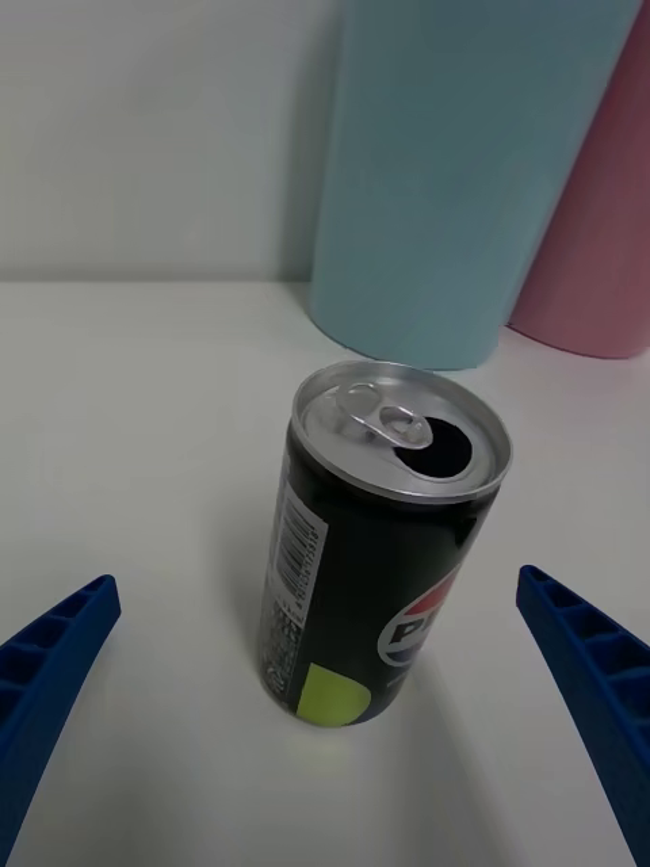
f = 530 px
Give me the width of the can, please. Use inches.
A gripper closing on the can needs an opening of about 1.9 inches.

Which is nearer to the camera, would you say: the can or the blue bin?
For the can versus the blue bin, closer to the camera is the can.

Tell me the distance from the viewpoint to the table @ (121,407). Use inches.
The scene depth at the table is 11.2 inches.

